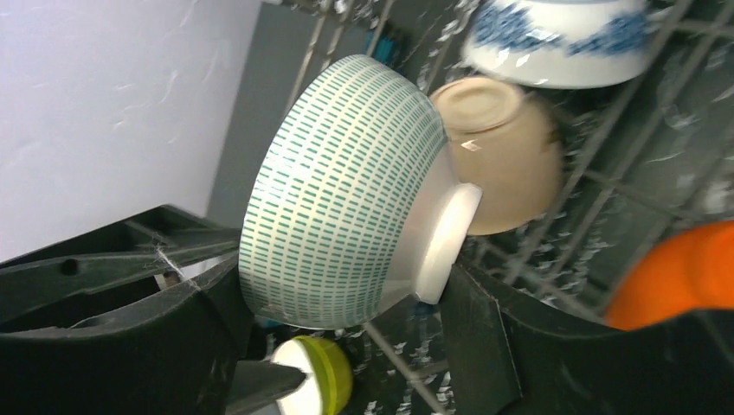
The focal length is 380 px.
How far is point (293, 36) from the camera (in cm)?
53.7
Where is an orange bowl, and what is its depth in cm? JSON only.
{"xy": [679, 281], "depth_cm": 15.1}
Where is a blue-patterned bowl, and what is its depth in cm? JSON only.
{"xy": [363, 207], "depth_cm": 10.9}
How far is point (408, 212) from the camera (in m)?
0.116
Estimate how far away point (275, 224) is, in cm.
10.6
